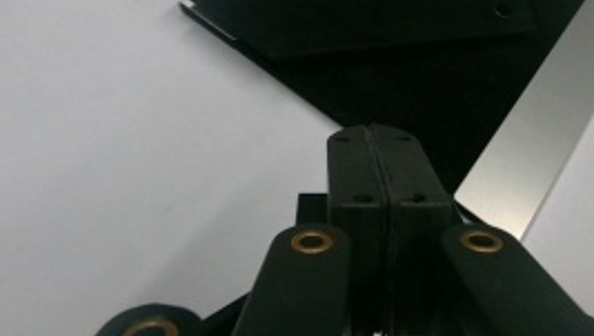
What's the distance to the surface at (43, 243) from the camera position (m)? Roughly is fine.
About 0.15 m.
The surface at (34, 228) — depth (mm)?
About 157 mm.
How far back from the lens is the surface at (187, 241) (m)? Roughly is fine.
About 0.16 m.
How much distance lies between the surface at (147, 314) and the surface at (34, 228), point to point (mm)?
About 111 mm.
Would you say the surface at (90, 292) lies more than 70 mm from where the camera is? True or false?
True.
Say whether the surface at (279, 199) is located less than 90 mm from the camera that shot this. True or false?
False.
